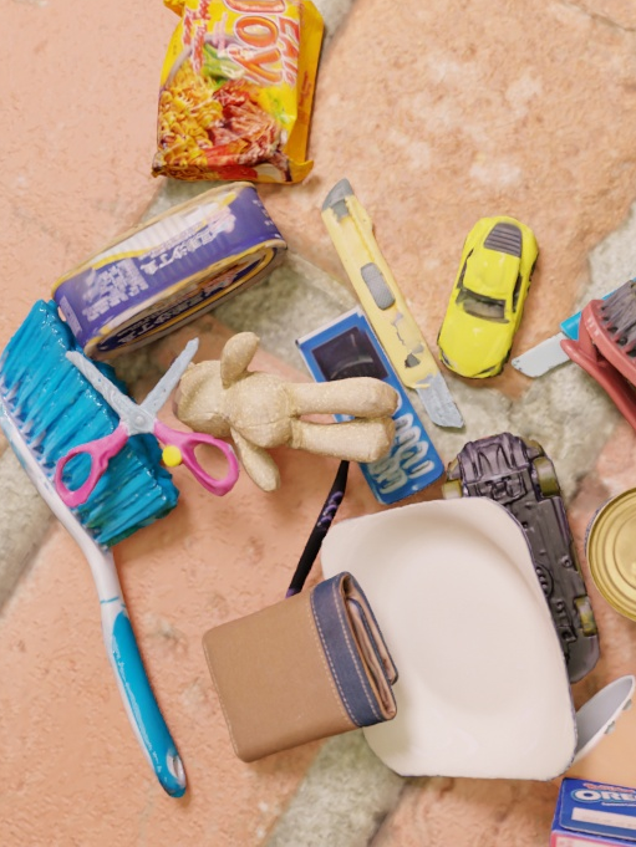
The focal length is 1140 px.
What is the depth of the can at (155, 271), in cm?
72.9
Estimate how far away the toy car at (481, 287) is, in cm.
72.2
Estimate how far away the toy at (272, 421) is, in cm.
70.0
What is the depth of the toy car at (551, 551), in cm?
69.3
